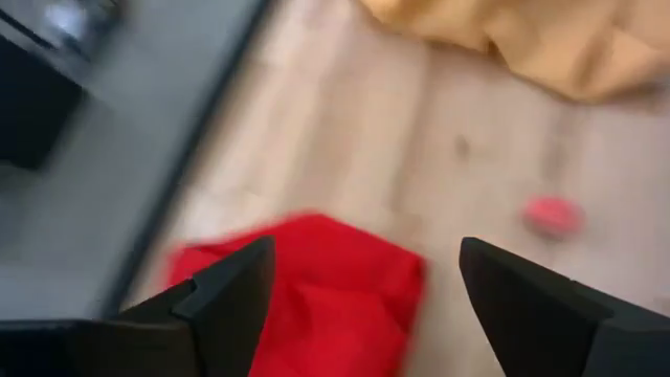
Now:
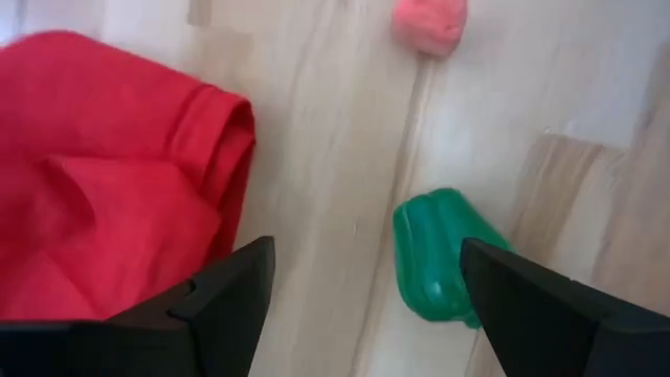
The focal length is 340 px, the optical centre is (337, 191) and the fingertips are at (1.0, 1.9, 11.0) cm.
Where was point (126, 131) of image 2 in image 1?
[344, 272]
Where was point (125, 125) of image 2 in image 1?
[344, 268]
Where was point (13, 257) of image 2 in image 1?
[264, 349]
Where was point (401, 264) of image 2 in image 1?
out of view
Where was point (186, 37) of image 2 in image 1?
[384, 217]
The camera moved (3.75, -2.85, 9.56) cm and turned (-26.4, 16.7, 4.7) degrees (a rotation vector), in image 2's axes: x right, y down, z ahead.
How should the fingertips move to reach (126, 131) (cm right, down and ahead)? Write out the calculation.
Match in image 1: (344, 272)
Lens distortion: small
With the camera's turn undone = (344, 272) rotated by (26.4, -16.7, -4.7) degrees = (241, 115)
Parallax in x = 241 - 126 = 115 px
Pixels from centre = 241 - 337 = -96 px
Depth = (focal length · move right - pixels from centre · move ahead) / parallax = (340 · 3.75 - (-96) · 9.56) / 115 = (1275 - (-917.76)) / 115 = 2192.76 / 115 = 19.1 cm
Right of the camera = (x - centre x) · depth / focal length = (126 - 337) · 19.1 / 340 = -11.9 cm
Down from the camera = (y - centre y) · depth / focal length = (131 - 191) · 19.1 / 340 = -3.4 cm
From the fingertips = (right, down, depth) - fingertips = (-11.9, -3.4, 19.1) - (1.0, 1.9, 11.0) = (-12.9, -5.3, 8.1) cm
Would the fingertips close on that exact spot? no
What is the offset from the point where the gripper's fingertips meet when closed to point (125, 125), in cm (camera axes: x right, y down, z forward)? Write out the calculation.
Match in image 1: (344, 268)
Lens distortion: small
With the camera's turn undone = (344, 268) rotated by (26.4, -16.7, -4.7) degrees = (241, 111)
Parallax in x = 241 - 125 = 116 px
Pixels from centre = 241 - 337 = -96 px
Depth = (focal length · move right - pixels from centre · move ahead) / parallax = (340 · 3.75 - (-96) · 9.56) / 116 = (1275 - (-917.76)) / 116 = 2192.76 / 116 = 18.9 cm
Right of the camera ≈ -11.9 cm
Down from the camera ≈ -3.8 cm
From the fingertips = (right, down, depth) - fingertips = (-11.9, -3.8, 18.9) - (1.0, 1.9, 11.0) = (-12.9, -5.7, 7.9) cm
Would the fingertips close on that exact spot? no
